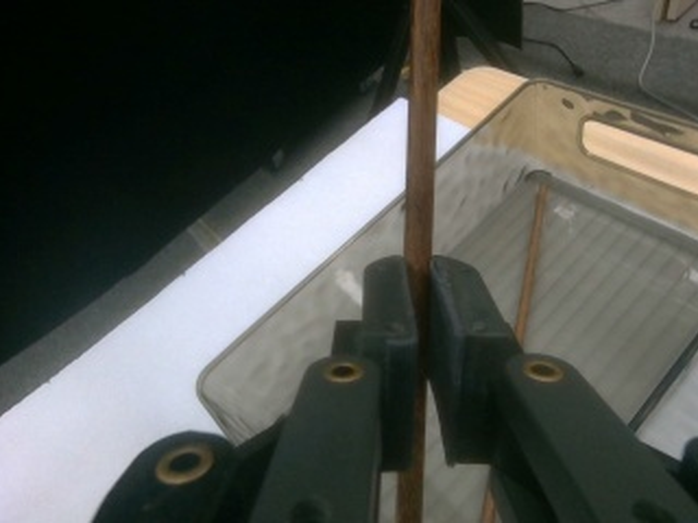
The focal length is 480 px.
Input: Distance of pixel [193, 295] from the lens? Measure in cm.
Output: 37.0
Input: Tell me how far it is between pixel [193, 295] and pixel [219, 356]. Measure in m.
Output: 0.150
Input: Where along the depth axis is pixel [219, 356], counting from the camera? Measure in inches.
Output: 9.2
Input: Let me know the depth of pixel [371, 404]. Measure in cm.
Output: 6.1
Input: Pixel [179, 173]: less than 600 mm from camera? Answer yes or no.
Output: no
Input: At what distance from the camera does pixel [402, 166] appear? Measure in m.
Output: 0.385
